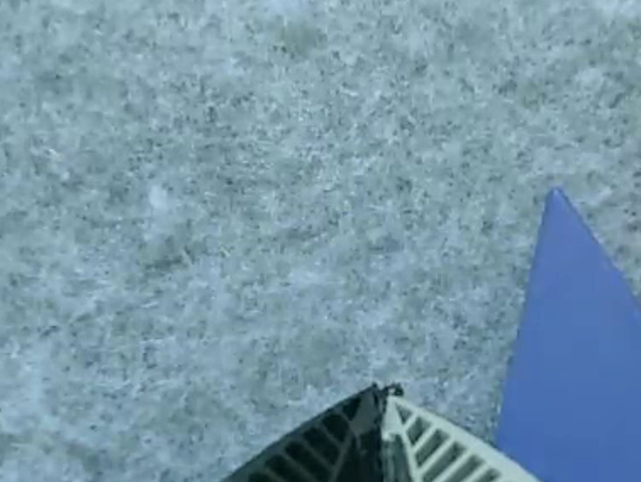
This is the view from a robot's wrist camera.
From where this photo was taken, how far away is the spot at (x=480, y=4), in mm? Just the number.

134

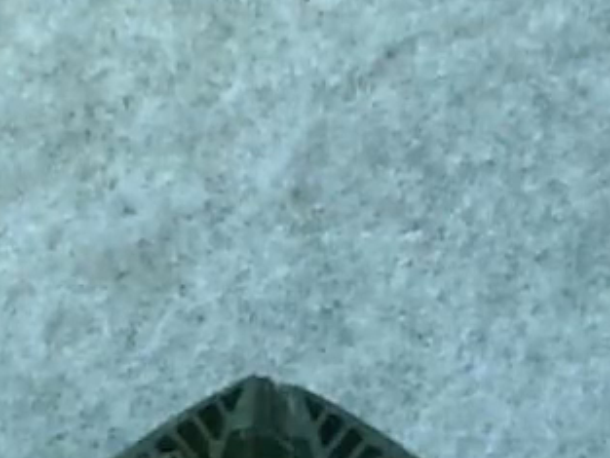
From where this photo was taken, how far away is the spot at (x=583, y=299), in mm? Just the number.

137

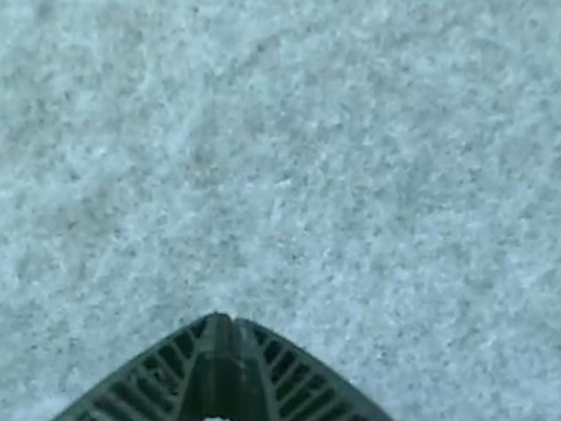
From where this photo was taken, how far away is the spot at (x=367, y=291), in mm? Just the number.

138

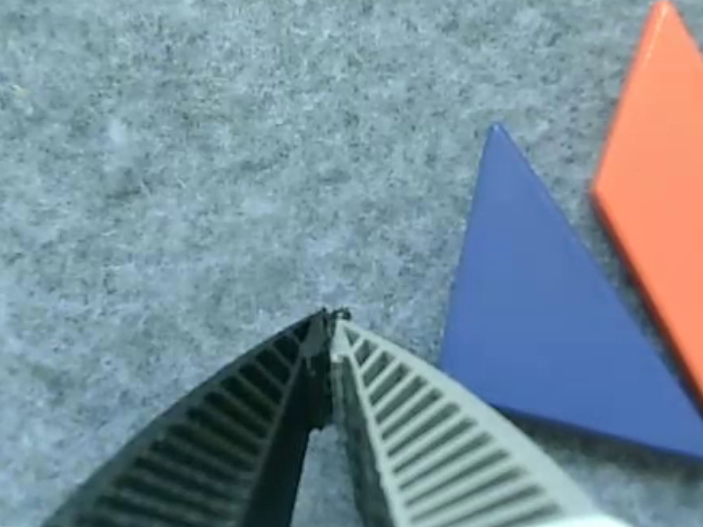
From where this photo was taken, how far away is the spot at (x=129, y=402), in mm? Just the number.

138

